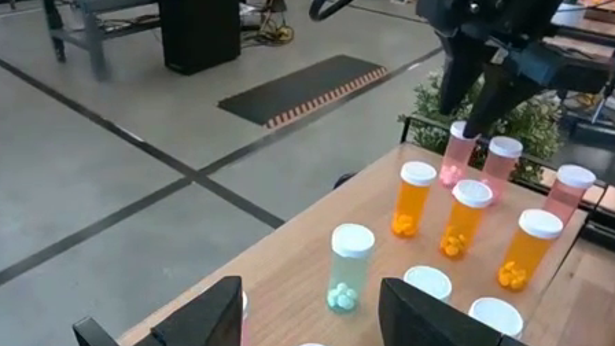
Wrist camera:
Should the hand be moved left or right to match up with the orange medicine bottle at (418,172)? right
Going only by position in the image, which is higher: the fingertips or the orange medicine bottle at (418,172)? the orange medicine bottle at (418,172)
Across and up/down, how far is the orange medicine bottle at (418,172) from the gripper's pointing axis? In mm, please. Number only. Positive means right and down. (99, 28)
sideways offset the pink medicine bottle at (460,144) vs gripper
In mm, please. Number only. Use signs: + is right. 156
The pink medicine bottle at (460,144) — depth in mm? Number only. 409
